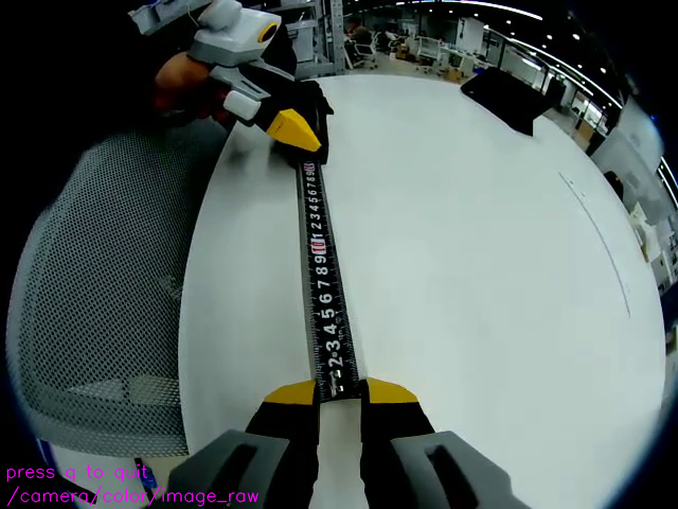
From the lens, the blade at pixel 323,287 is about 14.0 cm away.
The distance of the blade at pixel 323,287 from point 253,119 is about 16.9 cm.
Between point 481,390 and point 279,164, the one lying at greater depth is point 279,164.
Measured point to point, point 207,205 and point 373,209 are 16.8 cm apart.
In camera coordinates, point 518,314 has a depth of 13.6 cm.
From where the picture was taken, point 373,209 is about 18.4 cm away.
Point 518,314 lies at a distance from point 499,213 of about 10.6 cm.
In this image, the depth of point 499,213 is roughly 18.3 cm.
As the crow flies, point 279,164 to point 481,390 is 27.6 cm.
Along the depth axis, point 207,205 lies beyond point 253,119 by 3.3 cm.
